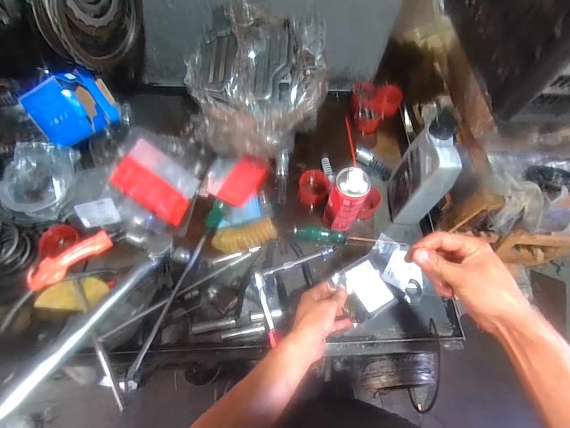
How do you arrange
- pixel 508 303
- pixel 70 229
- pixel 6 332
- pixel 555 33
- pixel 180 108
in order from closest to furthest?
pixel 508 303
pixel 555 33
pixel 6 332
pixel 70 229
pixel 180 108

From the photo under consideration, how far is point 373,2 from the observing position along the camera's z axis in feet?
2.358

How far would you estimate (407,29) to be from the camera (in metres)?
1.050

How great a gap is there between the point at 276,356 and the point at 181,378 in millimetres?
1092

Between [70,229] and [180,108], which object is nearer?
[70,229]

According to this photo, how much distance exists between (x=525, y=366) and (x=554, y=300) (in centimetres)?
159.6

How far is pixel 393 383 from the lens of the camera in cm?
74.2

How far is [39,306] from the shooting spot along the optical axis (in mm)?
575

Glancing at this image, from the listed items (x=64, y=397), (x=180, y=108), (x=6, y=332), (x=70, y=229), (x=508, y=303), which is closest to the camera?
(x=508, y=303)

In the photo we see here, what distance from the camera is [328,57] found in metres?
0.823

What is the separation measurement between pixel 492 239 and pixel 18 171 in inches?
43.83

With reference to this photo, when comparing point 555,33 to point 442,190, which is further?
point 442,190

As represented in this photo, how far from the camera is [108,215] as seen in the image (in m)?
0.647

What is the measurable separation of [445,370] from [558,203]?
3.245 feet

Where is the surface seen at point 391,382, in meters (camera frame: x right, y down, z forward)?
(0.240, 0.381, 0.746)

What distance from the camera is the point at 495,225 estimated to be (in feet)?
2.342

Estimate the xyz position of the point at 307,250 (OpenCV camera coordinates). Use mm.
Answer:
(48, 76, 689)

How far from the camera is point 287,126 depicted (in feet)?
2.114

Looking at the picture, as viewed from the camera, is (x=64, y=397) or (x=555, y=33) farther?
(x=64, y=397)

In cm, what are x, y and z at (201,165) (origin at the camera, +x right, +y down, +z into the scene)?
(-20.2, -11.7, 79.0)

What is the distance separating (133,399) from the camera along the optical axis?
54.26 inches

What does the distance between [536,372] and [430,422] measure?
130.0 centimetres

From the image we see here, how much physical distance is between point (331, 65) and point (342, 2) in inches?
6.00
